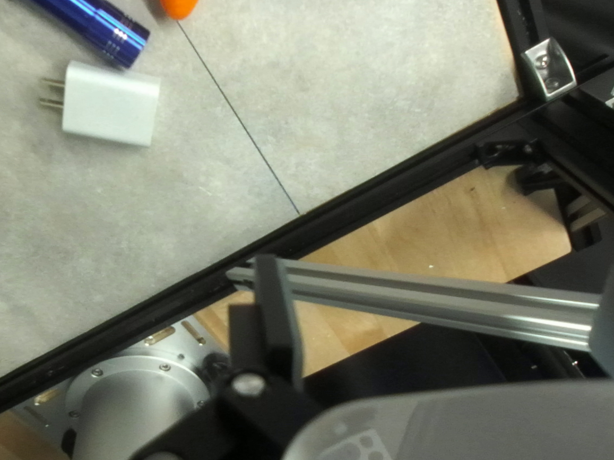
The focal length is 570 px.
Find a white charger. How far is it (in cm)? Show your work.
Location: (107, 105)
Opposite edges: (92, 136), (104, 69)
Apparent span = √((104 - 92)² + (136 - 69)²) = 68 px
True span ≈ 3.9 cm
Depth = focal length · true span / apparent span = 570 · 3.9 / 68 = 32.7 cm
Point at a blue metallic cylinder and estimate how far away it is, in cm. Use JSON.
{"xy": [118, 35], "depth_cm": 30.9}
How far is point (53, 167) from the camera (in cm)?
37.1
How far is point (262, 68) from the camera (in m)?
0.345
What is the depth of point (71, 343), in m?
0.456
